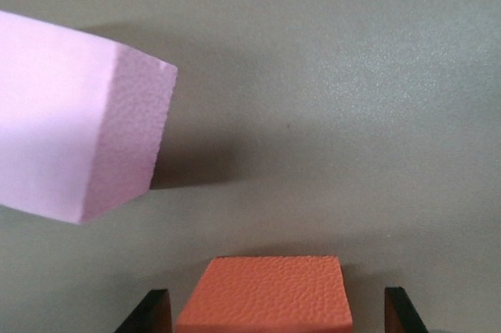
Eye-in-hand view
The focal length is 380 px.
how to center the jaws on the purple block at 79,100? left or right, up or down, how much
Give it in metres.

0.057 left, then 0.082 up

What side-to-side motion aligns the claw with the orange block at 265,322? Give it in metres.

0.002 left

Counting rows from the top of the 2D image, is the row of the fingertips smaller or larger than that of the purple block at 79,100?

larger

